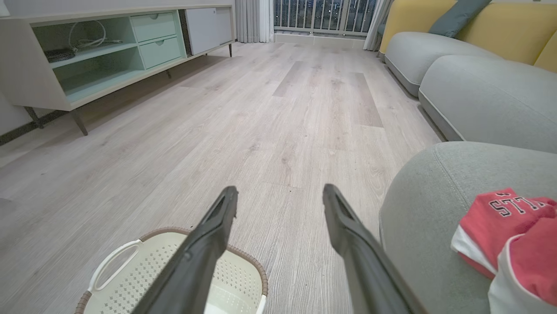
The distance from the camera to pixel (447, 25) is 203 cm.
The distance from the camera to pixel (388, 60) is 230 cm.
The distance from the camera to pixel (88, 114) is 131 cm.
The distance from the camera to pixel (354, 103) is 156 cm.
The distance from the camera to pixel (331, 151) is 104 cm.
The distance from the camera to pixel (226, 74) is 206 cm.
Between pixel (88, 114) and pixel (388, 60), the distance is 267 cm.
